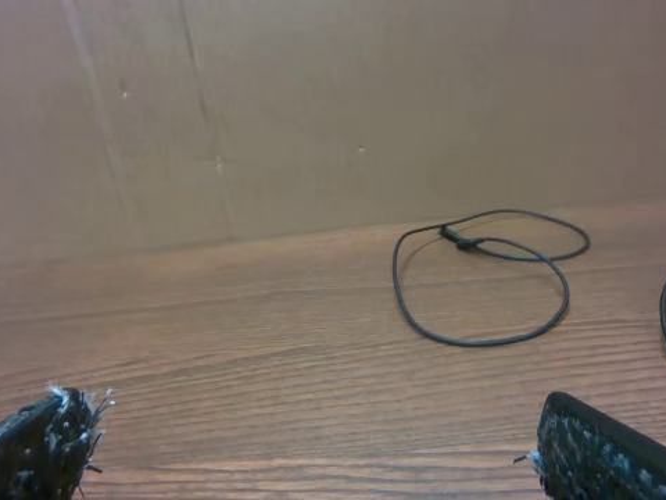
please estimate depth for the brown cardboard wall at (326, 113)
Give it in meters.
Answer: 0.571 meters
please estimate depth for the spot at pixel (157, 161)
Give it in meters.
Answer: 0.604 meters
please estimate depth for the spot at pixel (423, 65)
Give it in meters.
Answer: 0.544 meters
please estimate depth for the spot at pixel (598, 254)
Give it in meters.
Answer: 0.489 meters
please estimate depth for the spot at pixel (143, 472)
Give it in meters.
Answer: 0.308 meters
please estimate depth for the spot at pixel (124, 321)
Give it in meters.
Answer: 0.492 meters
